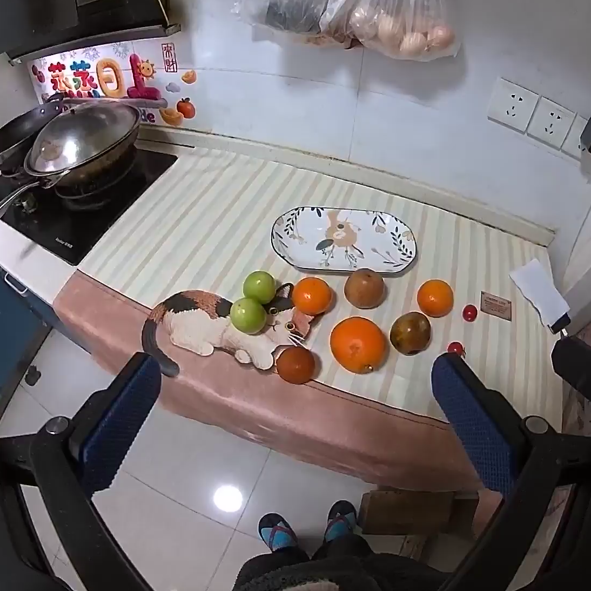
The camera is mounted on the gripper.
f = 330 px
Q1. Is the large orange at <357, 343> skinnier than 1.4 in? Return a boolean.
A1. False

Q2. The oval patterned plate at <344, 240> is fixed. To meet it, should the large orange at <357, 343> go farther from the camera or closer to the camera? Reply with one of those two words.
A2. farther

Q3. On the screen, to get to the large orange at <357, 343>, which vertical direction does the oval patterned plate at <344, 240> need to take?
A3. down

